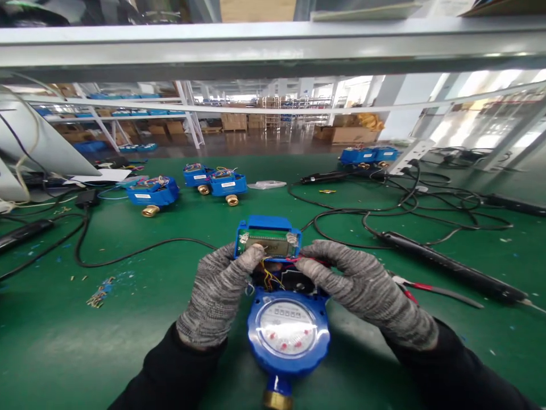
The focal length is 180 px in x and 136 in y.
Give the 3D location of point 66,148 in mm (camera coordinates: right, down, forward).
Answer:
(-716, -256, 549)

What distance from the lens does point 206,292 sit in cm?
16.2

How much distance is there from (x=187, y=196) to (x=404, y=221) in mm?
720

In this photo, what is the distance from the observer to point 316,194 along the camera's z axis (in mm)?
660

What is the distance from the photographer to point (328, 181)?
2.555 feet

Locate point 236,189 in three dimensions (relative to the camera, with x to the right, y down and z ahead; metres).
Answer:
(-0.116, -0.066, 0.553)

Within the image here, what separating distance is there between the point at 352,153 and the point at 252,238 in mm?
881

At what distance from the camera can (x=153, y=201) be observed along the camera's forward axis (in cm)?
49.2

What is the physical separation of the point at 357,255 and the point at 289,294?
0.346ft

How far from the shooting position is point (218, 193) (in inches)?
21.42

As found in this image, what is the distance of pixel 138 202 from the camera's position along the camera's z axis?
49.6cm

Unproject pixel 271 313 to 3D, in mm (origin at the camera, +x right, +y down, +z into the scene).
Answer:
(-3, 167, 206)

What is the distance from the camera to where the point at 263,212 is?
1.833 ft

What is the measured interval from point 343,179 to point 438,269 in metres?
0.542

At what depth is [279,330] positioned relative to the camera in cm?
19.2

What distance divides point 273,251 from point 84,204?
2.463 ft

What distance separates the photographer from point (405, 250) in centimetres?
38.2
